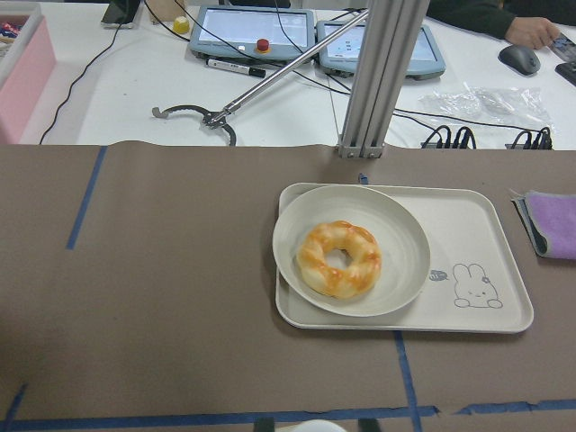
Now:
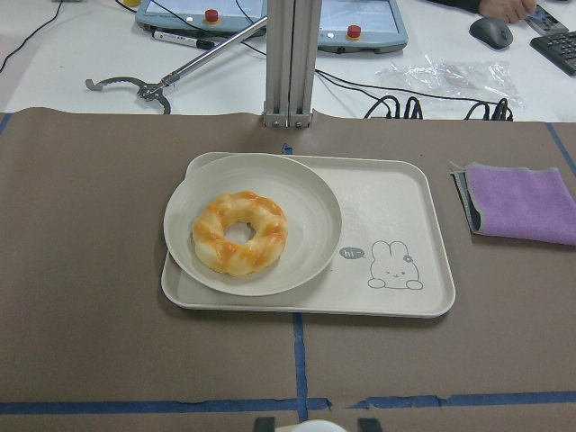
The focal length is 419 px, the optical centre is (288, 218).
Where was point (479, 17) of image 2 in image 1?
[507, 44]
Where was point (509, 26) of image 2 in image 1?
[536, 53]
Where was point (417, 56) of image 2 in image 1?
[454, 82]
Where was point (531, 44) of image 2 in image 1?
[556, 70]
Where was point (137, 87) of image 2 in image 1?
[201, 115]
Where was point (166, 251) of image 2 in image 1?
[274, 277]
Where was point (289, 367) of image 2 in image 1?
[398, 379]
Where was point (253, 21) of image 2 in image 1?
[301, 49]
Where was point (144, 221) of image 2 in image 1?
[247, 248]
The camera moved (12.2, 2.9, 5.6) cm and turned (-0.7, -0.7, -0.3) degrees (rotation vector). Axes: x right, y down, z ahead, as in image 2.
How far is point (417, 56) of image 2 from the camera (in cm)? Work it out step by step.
In image 1: (454, 82)
Lens distortion: small
Corrected for the turn = (454, 82) rotated by (0.7, 0.7, 0.3) degrees = (461, 77)
Parallax in x = 461 - 417 = 44 px
Pixels from centre = 461 - 288 = 173 px
Depth = (focal length * move right - pixels from centre * move ahead) / parallax = (419 * 12.2 - 173 * 5.6) / 44 = (5111.8 - 968.8) / 44 = 4143 / 44 = 94.2 cm
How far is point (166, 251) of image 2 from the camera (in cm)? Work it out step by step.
In image 1: (274, 277)
Lens distortion: small
Corrected for the turn = (274, 277) rotated by (0.7, 0.7, 0.3) degrees = (279, 272)
Parallax in x = 279 - 166 = 113 px
Pixels from centre = 279 - 288 = -9 px
Depth = (focal length * move right - pixels from centre * move ahead) / parallax = (419 * 12.2 - (-9) * 5.6) / 113 = (5111.8 - (-50.4)) / 113 = 5162.2 / 113 = 45.7 cm
